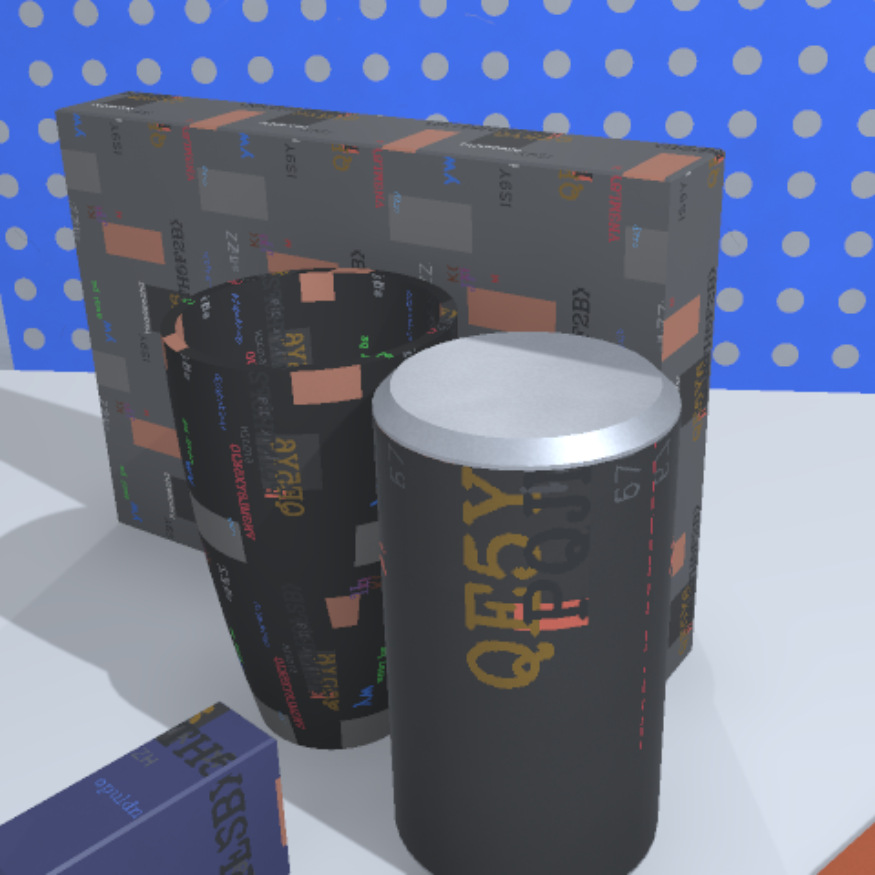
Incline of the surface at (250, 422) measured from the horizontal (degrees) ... 89
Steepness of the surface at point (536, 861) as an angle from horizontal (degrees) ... 90
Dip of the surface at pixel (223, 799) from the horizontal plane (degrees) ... 90
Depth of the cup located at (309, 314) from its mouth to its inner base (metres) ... 0.11
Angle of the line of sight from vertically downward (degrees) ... 64
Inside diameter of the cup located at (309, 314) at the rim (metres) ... 0.07
